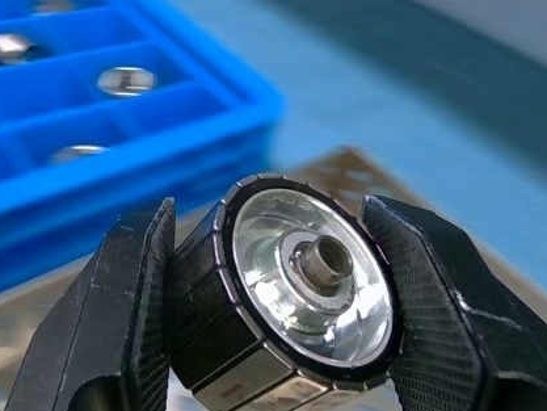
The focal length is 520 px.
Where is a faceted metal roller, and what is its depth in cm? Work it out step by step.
Location: (286, 328)
Edges: (225, 197), (323, 409)
Span in the image = √((323 - 225)² + (409 - 197)²) = 234 px
Physical span ≈ 3.5 cm
Depth = focal length × physical span / span in the image = 520 × 3.5 / 234 = 7.8 cm
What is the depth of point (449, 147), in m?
0.348
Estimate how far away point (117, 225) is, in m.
0.083
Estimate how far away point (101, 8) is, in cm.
33.5
